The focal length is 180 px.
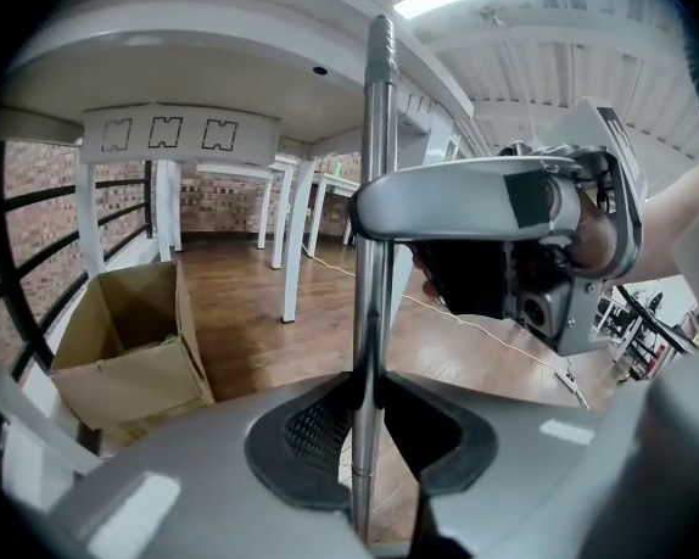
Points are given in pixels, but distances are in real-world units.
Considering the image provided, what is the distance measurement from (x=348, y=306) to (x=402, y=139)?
35.93 inches

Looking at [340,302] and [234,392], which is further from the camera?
[340,302]

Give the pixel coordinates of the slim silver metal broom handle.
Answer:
(370, 302)

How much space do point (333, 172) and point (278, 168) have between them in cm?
112.1

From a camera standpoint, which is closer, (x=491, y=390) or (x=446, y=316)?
(x=491, y=390)

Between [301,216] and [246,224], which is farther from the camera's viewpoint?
[246,224]

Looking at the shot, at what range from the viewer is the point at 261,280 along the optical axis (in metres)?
1.117

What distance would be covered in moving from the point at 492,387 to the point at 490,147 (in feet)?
16.965

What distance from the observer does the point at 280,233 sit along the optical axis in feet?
4.091

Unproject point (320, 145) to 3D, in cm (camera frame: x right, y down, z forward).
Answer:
(-9.4, -41.4, 50.2)

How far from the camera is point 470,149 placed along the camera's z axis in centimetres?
311.5

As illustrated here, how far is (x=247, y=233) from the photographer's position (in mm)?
1773

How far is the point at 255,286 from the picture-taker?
1041mm

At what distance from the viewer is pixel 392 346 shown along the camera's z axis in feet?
2.670

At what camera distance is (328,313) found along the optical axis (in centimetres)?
95.8

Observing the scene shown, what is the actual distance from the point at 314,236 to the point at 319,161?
0.939 meters

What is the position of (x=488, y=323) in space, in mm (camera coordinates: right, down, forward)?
(1119, 350, 1220)

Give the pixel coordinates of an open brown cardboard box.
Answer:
(132, 346)

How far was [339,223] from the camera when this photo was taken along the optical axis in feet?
7.869
